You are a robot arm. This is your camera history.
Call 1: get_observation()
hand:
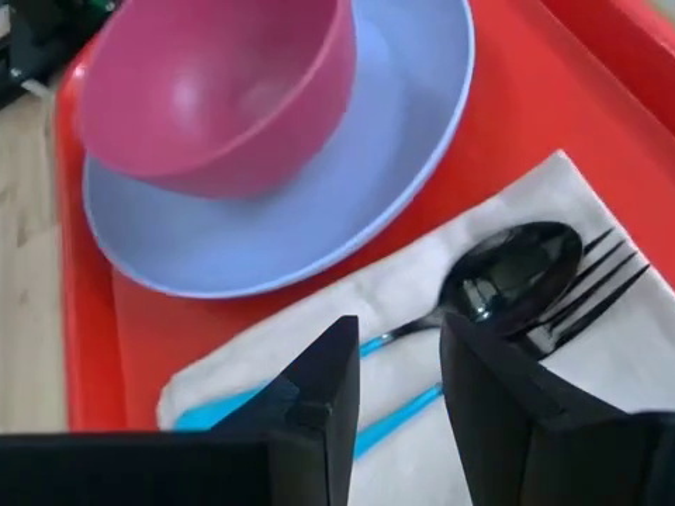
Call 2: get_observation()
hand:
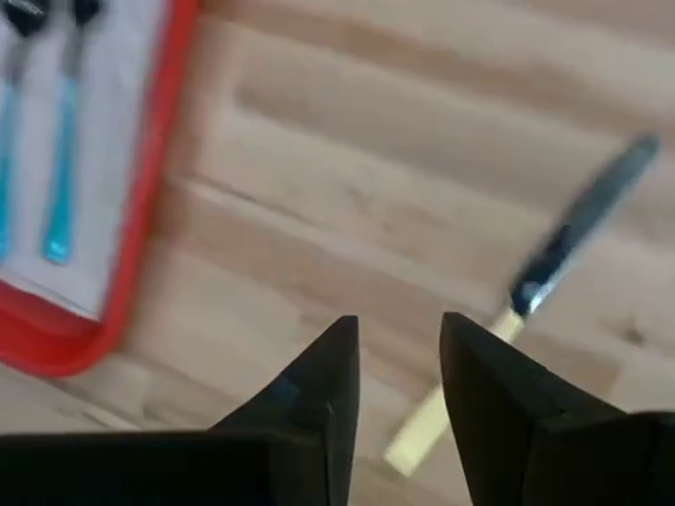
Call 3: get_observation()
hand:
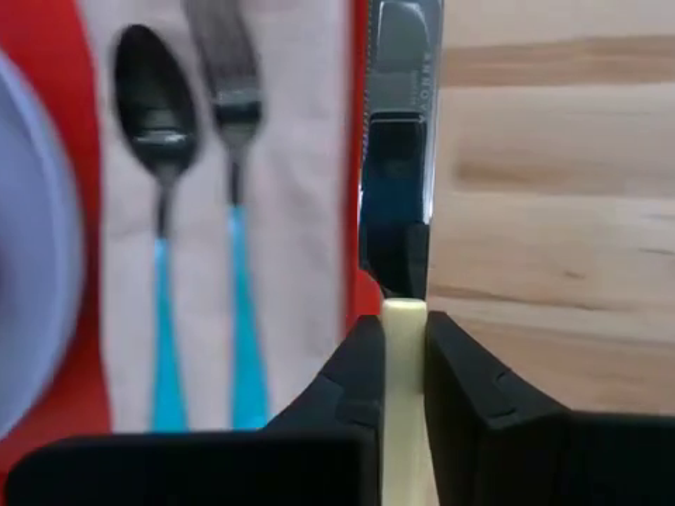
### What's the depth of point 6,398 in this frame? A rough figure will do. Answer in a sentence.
That's 24 centimeters.

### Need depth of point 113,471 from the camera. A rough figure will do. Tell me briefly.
4 centimeters or so.

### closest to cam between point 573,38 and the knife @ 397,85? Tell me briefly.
The knife @ 397,85, it seems.

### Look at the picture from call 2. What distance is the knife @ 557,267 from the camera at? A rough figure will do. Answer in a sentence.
The camera is 23 centimeters from the knife @ 557,267.

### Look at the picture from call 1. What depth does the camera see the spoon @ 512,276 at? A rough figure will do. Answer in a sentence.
It's 19 centimeters away.

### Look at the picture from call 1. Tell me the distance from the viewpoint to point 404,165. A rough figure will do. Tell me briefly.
Estimated at 23 centimeters.

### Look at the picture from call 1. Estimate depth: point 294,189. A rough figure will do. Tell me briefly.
Around 26 centimeters.

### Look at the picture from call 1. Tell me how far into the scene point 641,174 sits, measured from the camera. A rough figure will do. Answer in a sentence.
It's about 20 centimeters away.

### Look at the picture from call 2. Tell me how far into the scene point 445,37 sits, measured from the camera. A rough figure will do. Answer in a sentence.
Its depth is about 23 centimeters.

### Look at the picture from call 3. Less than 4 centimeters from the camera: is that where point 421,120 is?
No.

